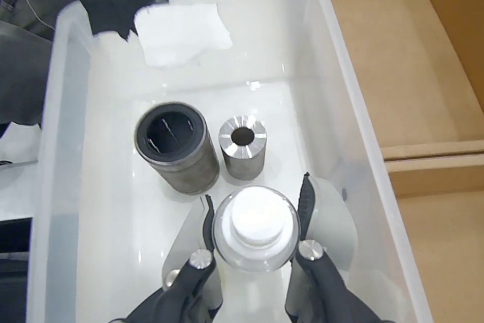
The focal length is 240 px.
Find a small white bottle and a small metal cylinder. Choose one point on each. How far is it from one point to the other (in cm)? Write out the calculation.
Small white bottle: at (244, 265), depth: about 10.4 cm
Small metal cylinder: at (242, 136), depth: about 19.8 cm
Gap across the image: about 7.9 cm
Depth gap = 19.8 - 10.4 = 9.4 cm
Distance = sqrt(gap across the image^2 + depth gap^2) = sqrt(7.9^2 + 9.4^2) = 12.3 cm
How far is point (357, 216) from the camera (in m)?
0.160
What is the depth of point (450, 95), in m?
0.263
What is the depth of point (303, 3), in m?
0.186
